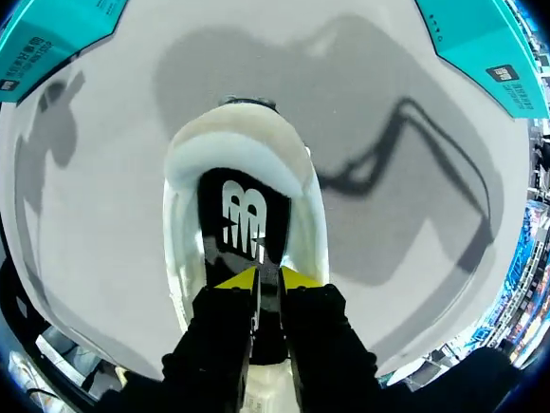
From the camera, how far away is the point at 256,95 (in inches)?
5.85

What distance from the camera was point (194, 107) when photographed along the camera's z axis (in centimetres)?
14.7

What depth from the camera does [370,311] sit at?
214 mm

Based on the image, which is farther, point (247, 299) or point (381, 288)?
point (381, 288)

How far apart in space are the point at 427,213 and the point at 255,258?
0.666ft

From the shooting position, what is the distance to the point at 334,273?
19.3cm

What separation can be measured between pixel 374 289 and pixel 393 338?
15.4cm

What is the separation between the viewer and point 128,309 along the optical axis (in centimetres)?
19.5

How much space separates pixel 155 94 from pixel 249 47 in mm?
96

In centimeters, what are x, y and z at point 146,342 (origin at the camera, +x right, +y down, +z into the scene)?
(-19.6, 21.6, 21.2)

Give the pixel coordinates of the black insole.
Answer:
[246,214]

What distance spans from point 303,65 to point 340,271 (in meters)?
0.201

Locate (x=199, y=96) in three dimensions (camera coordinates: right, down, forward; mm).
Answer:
(-64, -94, 145)

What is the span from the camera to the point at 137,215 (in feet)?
0.544

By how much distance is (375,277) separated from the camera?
7.87 inches

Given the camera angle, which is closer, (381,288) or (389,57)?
(389,57)

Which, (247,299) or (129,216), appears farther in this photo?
(129,216)

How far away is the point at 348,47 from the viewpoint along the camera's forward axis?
0.460 ft
